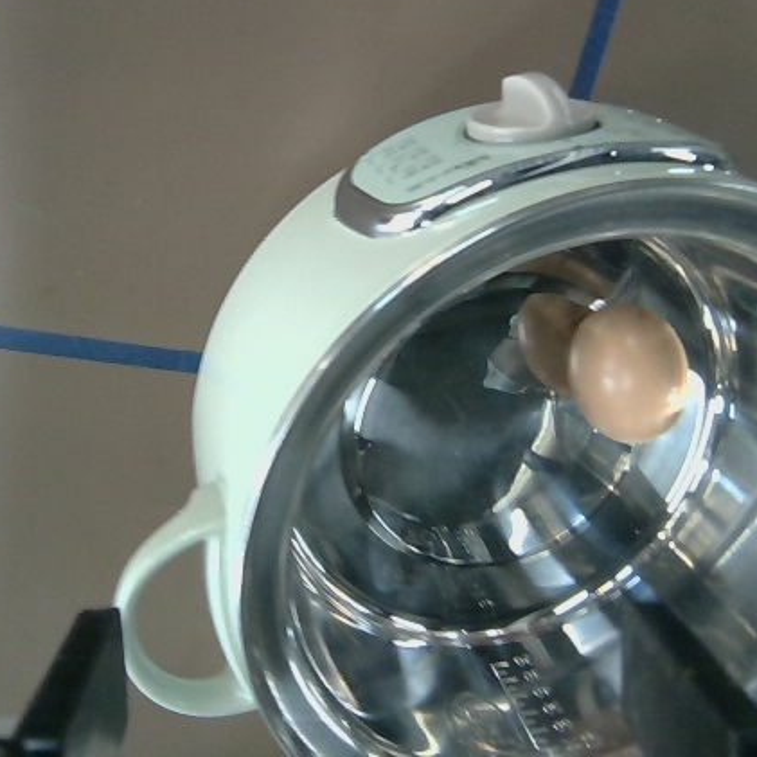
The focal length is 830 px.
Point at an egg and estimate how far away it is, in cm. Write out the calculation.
Pixel: (626, 353)
Edge pixels: (601, 311), (657, 436)
Size in the image = √((657 − 601)² + (436 − 311)²) = 137 px
Real size ≈ 4.9 cm
Depth = focal length × real size / size in the image = 830 × 4.9 / 137 = 29.7 cm
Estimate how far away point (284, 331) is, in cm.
22.0
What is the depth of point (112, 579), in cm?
38.2
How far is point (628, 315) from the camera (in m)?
0.299
